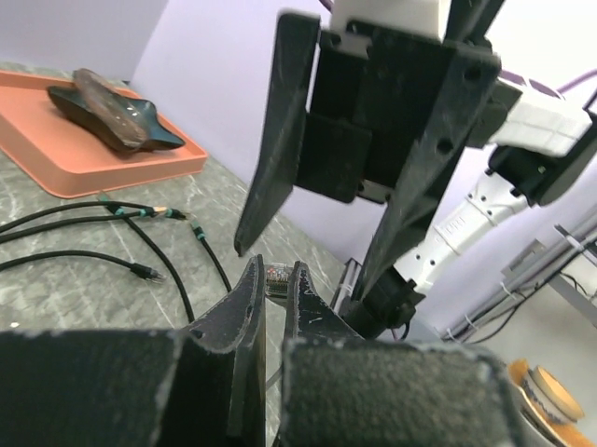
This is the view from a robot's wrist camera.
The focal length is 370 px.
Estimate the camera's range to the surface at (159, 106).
91.1 centimetres
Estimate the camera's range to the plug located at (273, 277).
12.3 centimetres
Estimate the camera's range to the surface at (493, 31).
66.1 centimetres
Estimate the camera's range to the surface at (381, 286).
54.8 centimetres
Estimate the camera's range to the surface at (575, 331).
83.0 centimetres
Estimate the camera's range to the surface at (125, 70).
87.6 centimetres
